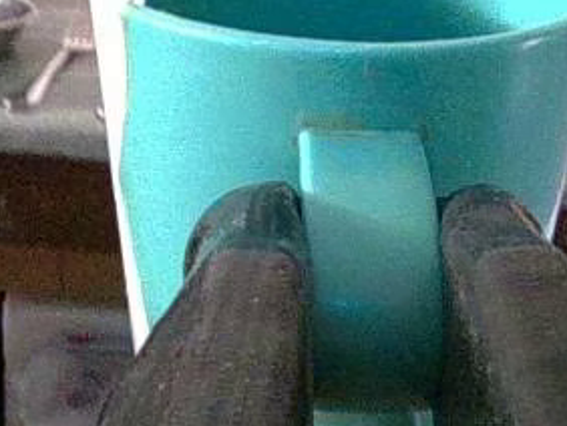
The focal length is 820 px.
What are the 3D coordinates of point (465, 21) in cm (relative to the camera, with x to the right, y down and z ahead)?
(3.7, -3.9, 16.3)

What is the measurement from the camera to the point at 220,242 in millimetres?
82

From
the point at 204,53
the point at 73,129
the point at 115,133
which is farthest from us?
the point at 73,129

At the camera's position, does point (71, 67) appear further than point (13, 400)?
No

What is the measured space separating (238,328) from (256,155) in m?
0.04

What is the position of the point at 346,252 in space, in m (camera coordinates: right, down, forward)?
(0.007, 0.004, 0.084)

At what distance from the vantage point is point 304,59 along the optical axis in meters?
0.09

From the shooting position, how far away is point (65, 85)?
53.5cm

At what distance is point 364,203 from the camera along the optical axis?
0.285ft

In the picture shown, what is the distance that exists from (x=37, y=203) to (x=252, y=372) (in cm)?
48.0

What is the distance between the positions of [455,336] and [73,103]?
0.46m

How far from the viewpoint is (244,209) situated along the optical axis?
8.8cm

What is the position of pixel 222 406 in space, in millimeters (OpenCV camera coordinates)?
(-4, 14, 61)

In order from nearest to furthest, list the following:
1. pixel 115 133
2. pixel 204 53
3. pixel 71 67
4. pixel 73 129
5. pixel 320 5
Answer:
pixel 204 53 → pixel 115 133 → pixel 320 5 → pixel 73 129 → pixel 71 67

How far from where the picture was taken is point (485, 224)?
85 millimetres

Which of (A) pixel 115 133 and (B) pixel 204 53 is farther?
(A) pixel 115 133

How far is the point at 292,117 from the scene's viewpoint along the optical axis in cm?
9.6

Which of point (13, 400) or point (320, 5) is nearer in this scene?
point (320, 5)

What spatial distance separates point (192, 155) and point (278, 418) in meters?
0.05

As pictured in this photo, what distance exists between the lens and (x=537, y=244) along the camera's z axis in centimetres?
8.0

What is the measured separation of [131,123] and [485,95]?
48 millimetres

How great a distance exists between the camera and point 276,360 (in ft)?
0.21
